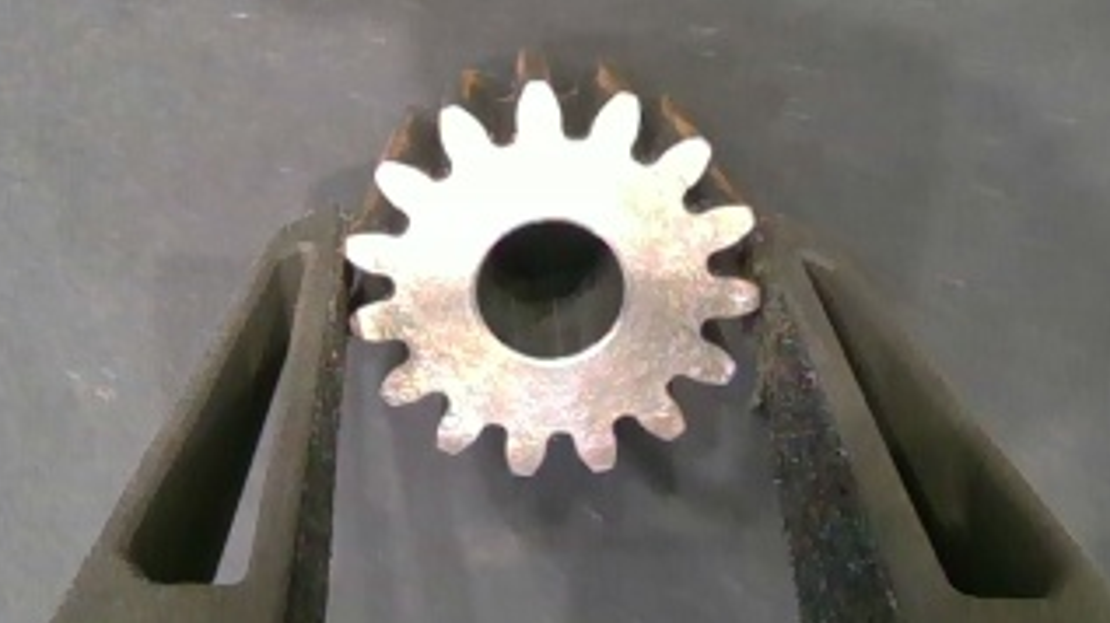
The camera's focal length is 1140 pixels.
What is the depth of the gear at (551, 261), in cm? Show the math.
Actual span ≈ 3.9 cm
Edges: (535, 82), (567, 430)
Span in pixels = √((567 − 535)² + (430 − 82)²) = 349 px
Distance = focal length × actual span ÷ span in pixels = 1140 × 3.9 ÷ 349 = 12.7 cm
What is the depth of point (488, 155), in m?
0.12
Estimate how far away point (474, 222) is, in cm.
12.0
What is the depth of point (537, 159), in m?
0.12
